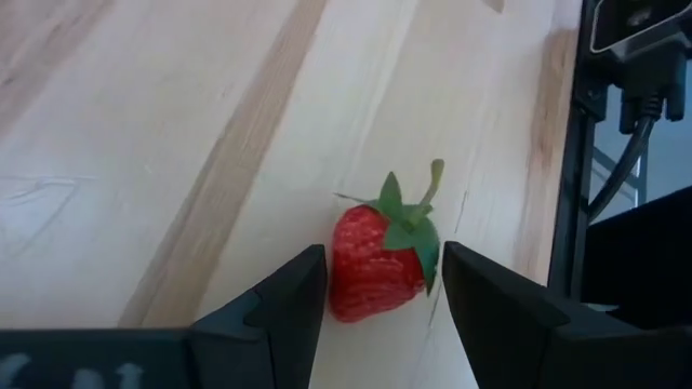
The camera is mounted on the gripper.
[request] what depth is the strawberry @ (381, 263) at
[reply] about 3.9 inches
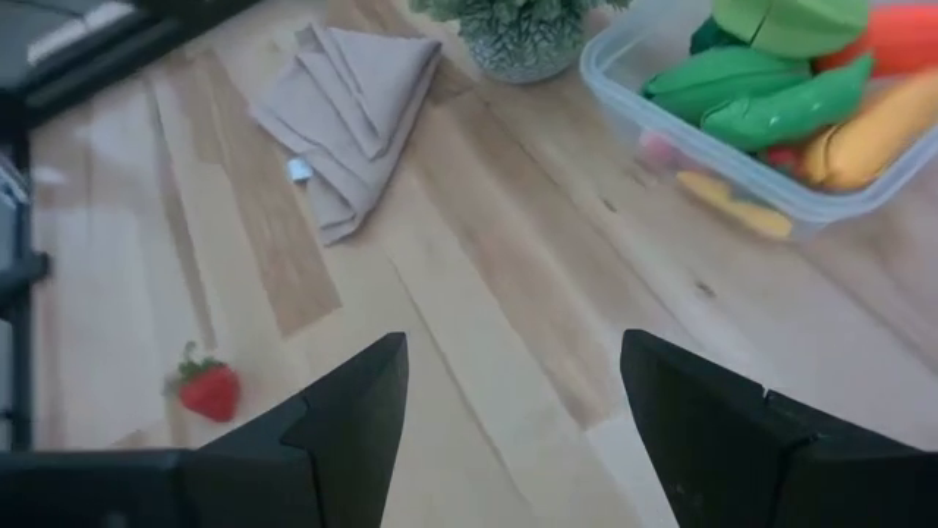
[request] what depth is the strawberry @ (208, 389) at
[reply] about 11.2 inches
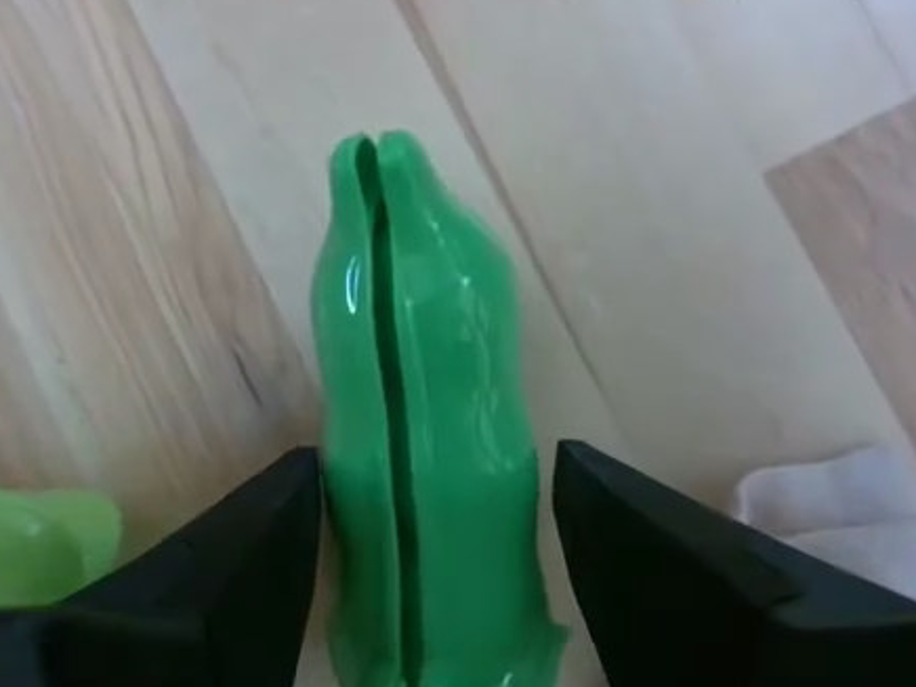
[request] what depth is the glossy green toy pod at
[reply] about 3.6 inches
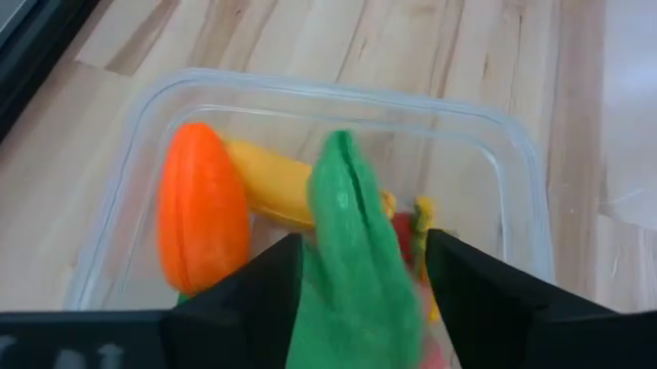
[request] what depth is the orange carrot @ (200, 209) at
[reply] about 5.1 inches
